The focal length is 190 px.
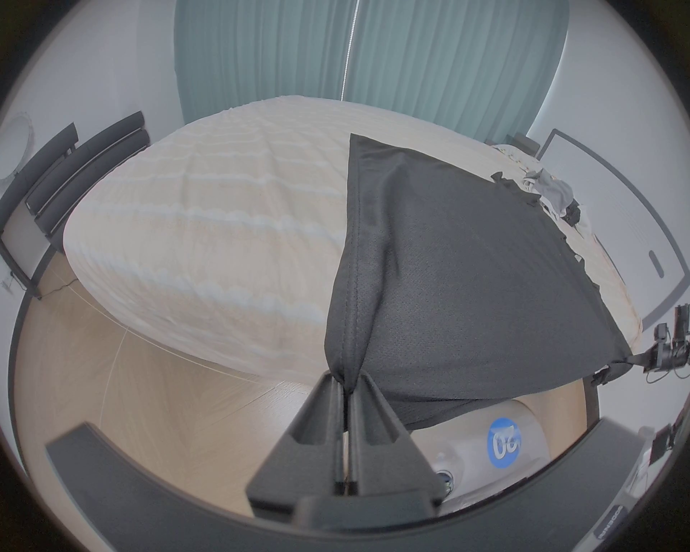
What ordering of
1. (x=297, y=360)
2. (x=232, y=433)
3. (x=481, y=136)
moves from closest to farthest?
(x=297, y=360)
(x=232, y=433)
(x=481, y=136)

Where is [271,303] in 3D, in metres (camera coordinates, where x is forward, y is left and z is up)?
(0.138, 0.056, -0.021)

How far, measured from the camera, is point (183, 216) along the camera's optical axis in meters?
0.151

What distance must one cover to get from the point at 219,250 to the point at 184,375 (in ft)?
1.724

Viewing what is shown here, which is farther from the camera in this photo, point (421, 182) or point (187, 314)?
point (421, 182)

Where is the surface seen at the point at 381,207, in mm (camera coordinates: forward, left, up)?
(185, -38, 71)

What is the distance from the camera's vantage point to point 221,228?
0.152m

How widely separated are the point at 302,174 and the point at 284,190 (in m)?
0.049

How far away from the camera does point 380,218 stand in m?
0.175

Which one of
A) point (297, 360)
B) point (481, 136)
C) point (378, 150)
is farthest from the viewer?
point (481, 136)

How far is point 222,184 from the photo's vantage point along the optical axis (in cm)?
18.9

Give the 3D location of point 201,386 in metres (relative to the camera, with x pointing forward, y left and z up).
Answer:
(0.388, 0.394, -0.304)

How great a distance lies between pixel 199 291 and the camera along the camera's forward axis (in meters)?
0.135

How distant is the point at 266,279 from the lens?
0.455 ft

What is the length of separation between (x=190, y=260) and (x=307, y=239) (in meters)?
0.106

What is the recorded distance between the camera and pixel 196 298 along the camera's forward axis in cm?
13.7

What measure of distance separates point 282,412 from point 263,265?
0.456 m

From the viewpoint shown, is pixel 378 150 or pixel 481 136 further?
pixel 481 136

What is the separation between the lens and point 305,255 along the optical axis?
15.0 cm

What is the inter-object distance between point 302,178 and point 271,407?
52.0cm

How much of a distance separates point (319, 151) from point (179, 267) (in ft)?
0.899

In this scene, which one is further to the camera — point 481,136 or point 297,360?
point 481,136

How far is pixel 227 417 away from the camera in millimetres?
363
